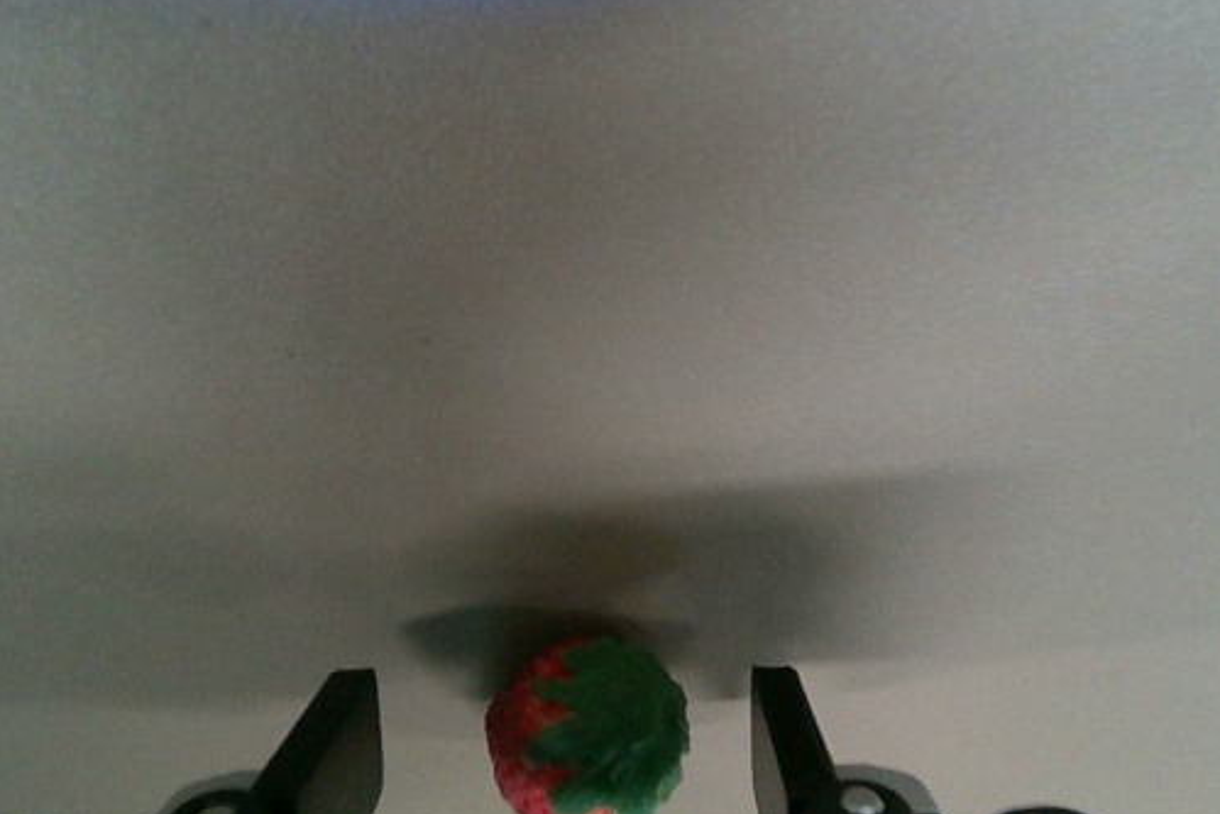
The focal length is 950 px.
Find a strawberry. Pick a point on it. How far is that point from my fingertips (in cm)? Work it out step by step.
Where the fingertips would meet: pixel (564, 707), depth ≈ 16.4 cm
Strawberry: pixel (585, 737), depth ≈ 14.6 cm
Ahead = object depth − fingertip depth = 14.6 − 16.4 = -1.8 cm
Right of the fingertips ≈ 0.4 cm
Down from the fingertips ≈ -0.2 cm
Distance = √(ahead² + right² + down²) = √((-1.8)² + 0.4² + (-0.2)²) = 1.9 cm
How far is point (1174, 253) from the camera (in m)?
0.123
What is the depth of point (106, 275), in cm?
12.3
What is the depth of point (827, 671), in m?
0.166
